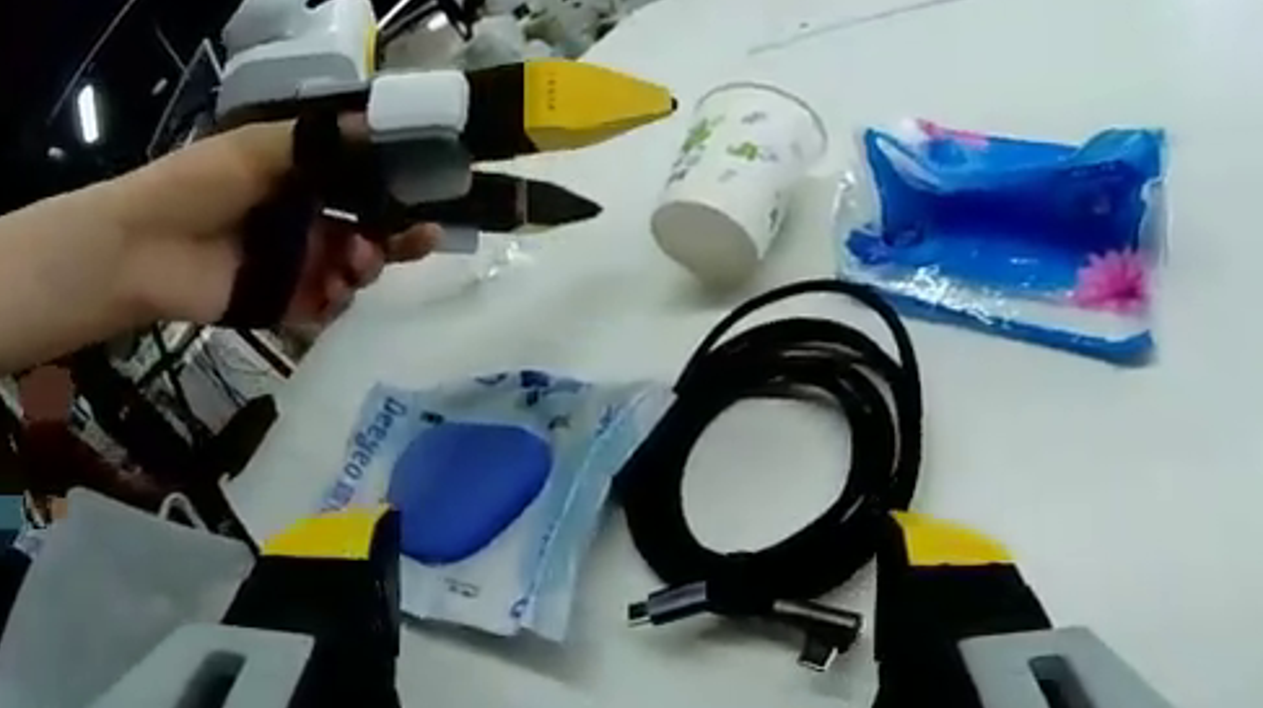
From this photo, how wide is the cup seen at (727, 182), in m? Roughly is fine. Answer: 0.06 m
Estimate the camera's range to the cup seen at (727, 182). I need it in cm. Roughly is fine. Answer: 23 cm
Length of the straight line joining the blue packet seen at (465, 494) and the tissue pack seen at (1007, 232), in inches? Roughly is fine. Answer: 10 in
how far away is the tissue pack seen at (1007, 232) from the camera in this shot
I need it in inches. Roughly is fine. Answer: 7 in
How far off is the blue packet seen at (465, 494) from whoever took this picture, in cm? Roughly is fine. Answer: 22 cm
